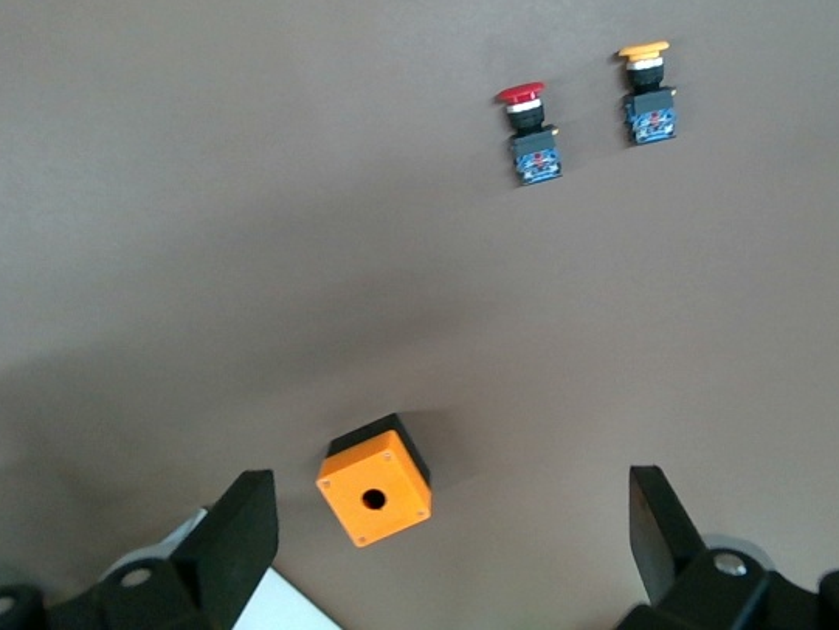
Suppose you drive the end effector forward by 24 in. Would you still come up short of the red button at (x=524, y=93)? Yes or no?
no
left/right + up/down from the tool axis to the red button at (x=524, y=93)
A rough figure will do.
2 in to the right, then 6 in up
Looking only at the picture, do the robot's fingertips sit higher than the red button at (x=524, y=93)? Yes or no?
no
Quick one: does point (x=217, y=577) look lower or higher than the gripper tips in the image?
lower
